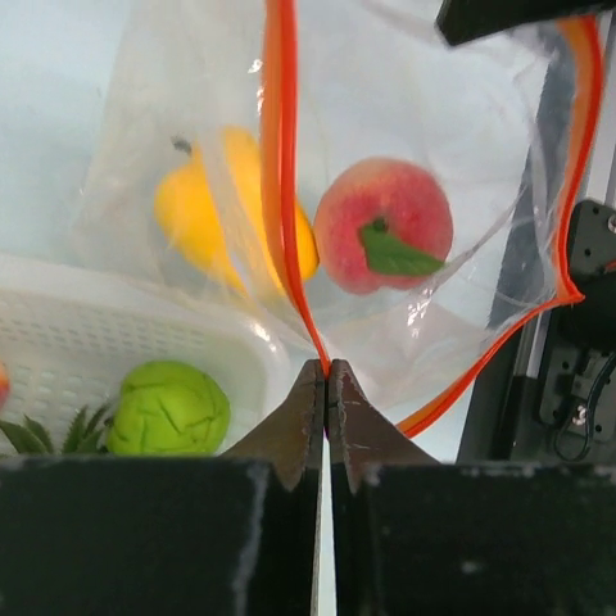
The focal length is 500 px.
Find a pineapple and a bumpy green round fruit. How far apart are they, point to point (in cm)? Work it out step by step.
Pineapple: at (45, 433), depth ~ 28.8 cm
Bumpy green round fruit: at (175, 408), depth ~ 27.5 cm
Offset in the image plane ~ 8.1 cm
Depth offset = 28.8 - 27.5 = 1.3 cm
Total distance = sqrt(offset in the image plane**2 + depth offset**2) = sqrt(8.1**2 + 1.3**2) = 8.2 cm
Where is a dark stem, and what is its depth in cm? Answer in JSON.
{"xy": [182, 145], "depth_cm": 37.1}
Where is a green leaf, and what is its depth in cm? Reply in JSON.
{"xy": [398, 257], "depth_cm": 25.6}
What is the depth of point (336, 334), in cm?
36.5
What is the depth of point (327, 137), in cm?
40.2
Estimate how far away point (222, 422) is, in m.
0.293
